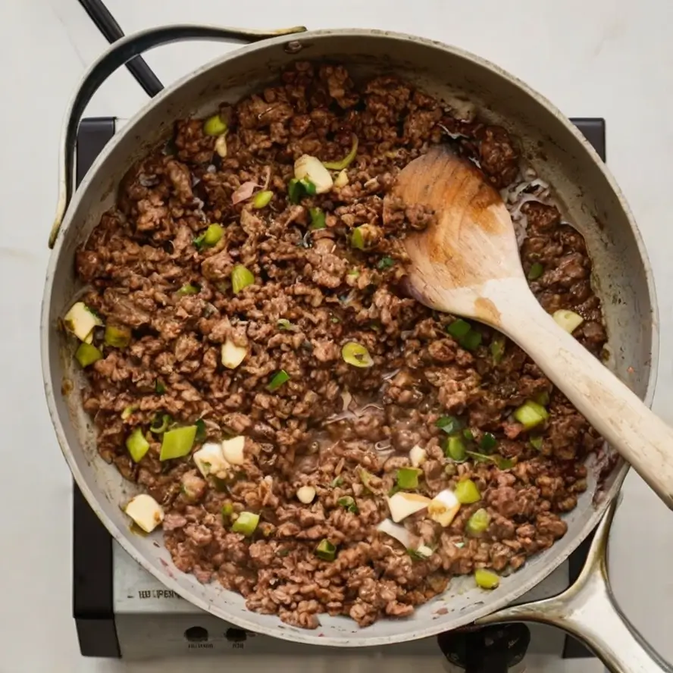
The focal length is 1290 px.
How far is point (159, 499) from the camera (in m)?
0.57
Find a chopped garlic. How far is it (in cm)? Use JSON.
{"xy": [405, 505], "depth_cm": 56.7}
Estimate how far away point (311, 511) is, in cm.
56.7
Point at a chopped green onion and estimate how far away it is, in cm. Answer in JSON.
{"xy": [492, 459], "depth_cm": 57.6}
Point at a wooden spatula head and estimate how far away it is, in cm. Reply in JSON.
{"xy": [456, 230], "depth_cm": 56.2}
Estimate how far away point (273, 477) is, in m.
0.57
